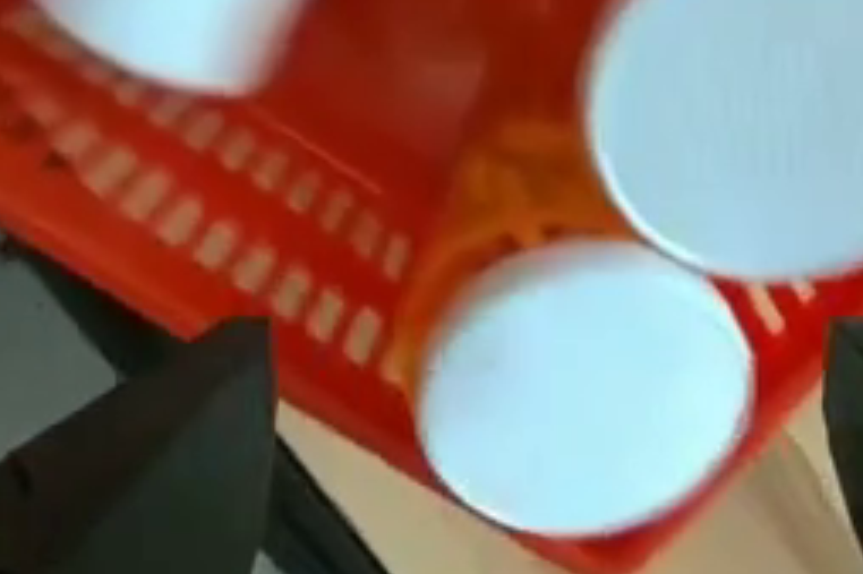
Which horizontal direction in the frame leads the basket at x=225, y=185 to the white cap at x=589, y=354?
=> right
Is the gripper opening of 0.06 metres wide enough to fit around the white cap at x=589, y=354? True or false?
=> True.
The basket at x=225, y=185 won't move. To reach it, does the white cap at x=589, y=354 go up or down in the image?
=> up
